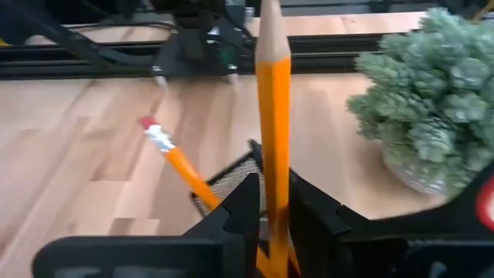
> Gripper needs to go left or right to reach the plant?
right
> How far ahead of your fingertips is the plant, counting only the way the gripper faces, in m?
0.060 meters
